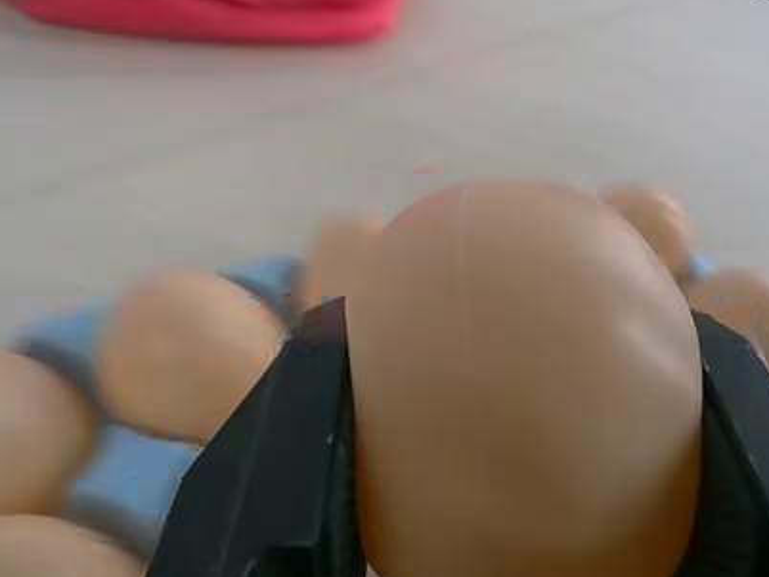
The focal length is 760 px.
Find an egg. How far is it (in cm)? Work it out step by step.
Location: (527, 375)
Edges: (357, 429), (699, 410)
Apparent span = √((699 − 357)² + (429 − 410)²) = 343 px
Real span ≈ 3.2 cm
Distance from the camera = focal length × real span ÷ apparent span = 760 × 3.2 ÷ 343 = 7.1 cm
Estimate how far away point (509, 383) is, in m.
0.07
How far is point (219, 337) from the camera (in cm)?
17.1
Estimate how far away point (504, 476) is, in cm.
6.6
